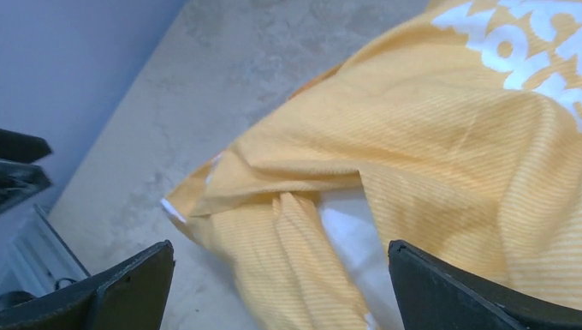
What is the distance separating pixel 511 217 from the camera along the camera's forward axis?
0.15 meters

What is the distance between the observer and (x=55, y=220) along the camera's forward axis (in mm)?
587

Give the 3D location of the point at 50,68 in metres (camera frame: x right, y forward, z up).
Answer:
(-0.362, 0.554, 0.145)

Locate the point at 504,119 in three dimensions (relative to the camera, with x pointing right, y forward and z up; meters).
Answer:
(0.101, 0.177, 0.021)

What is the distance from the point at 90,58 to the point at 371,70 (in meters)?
0.52

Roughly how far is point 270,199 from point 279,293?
5.9 centimetres

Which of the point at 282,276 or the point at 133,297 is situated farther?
the point at 282,276

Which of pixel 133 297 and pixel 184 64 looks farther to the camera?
pixel 184 64

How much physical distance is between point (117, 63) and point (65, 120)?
0.12 metres

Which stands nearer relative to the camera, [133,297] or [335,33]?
[133,297]

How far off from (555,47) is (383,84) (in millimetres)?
86

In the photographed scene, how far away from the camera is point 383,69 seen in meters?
0.23

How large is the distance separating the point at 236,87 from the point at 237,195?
0.947ft

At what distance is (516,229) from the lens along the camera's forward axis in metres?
0.15

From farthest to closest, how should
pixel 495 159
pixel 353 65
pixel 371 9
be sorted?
pixel 371 9, pixel 353 65, pixel 495 159

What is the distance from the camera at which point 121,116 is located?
60.9 centimetres

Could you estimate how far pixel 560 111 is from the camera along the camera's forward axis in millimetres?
166

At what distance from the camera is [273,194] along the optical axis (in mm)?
237

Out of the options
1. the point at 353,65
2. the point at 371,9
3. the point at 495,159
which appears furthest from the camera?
the point at 371,9

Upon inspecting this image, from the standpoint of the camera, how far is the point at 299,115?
0.24m

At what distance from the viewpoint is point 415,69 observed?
8.80 inches

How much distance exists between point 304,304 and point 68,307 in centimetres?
14.9

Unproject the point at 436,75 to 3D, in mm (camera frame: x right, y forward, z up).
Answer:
(82, 212, 50)
